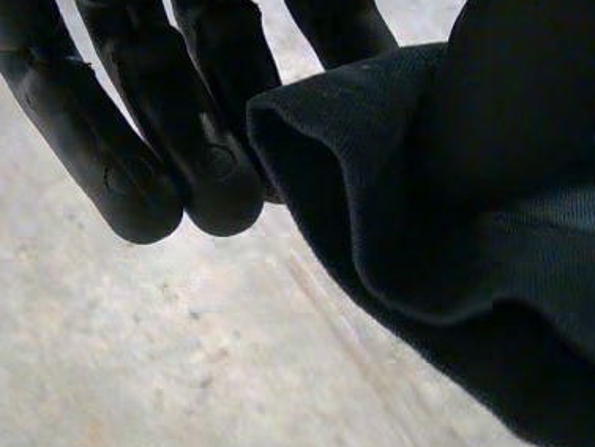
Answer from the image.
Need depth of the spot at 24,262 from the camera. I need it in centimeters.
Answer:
Approx. 81.1 cm
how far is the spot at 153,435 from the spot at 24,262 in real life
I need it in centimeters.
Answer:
Approx. 29.6 cm
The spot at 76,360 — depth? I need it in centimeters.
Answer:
Approx. 74.3 cm
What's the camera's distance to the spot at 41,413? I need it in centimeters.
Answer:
Approx. 71.4 cm
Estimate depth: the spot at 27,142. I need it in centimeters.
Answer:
Approx. 90.4 cm
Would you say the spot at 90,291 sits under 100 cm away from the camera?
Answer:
Yes
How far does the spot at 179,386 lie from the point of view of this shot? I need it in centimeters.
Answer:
Approx. 72.3 cm
